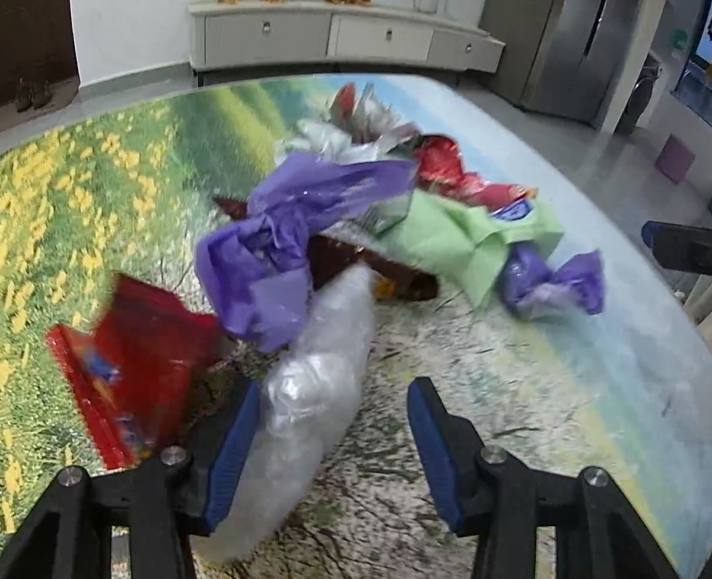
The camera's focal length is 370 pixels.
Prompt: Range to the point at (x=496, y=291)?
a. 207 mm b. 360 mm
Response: a

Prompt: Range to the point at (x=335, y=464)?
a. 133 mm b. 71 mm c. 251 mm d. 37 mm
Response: a

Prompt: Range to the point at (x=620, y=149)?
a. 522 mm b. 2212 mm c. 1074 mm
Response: b

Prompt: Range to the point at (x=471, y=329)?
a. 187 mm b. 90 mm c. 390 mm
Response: a

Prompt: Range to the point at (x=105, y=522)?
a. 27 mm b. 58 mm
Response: b

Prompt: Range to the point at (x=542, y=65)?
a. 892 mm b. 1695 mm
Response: b

